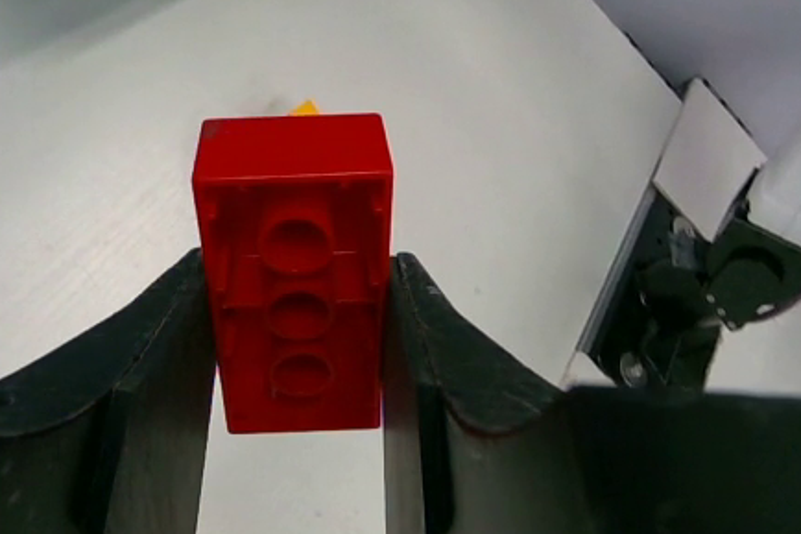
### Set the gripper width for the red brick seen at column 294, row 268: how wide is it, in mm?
I'd put it at 30 mm.

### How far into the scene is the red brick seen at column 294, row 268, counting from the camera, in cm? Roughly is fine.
Depth: 12 cm.

